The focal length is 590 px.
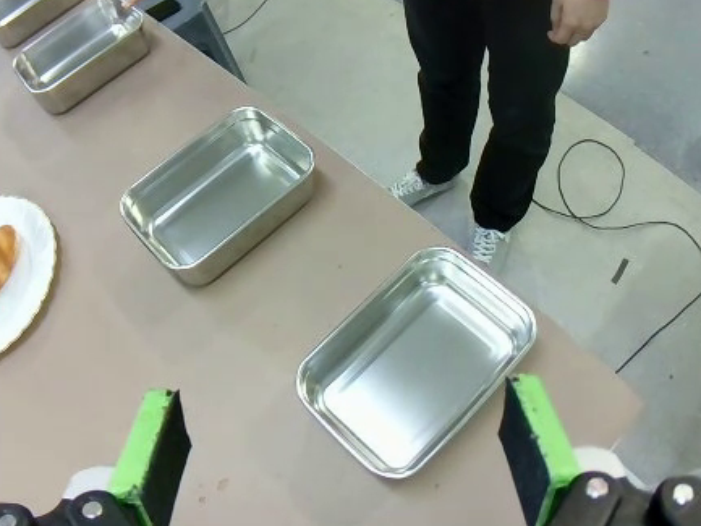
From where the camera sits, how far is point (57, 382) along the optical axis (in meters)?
0.53

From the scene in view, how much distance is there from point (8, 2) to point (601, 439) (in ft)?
3.54

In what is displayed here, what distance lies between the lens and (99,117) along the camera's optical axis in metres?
0.70

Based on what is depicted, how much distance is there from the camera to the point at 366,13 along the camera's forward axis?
2.12 m

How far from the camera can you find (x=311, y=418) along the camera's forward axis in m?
0.50

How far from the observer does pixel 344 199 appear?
0.60m

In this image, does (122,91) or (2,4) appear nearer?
(122,91)

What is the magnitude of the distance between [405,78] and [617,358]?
1.14 m

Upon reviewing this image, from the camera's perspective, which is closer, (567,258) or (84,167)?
(84,167)

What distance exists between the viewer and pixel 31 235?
1.984 feet

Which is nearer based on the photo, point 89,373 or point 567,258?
point 89,373

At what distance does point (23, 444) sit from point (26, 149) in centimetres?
39.8

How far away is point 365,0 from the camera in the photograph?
7.077ft

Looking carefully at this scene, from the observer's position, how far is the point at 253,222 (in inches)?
21.33

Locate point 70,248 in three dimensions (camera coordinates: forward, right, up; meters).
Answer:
(0.604, -0.312, 0.014)

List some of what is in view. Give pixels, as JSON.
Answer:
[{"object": "shallow rectangular stainless-steel tray", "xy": [83, 52]}]

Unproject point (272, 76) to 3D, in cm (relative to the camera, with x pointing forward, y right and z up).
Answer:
(199.4, -27.2, 66.0)

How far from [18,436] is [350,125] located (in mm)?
1525
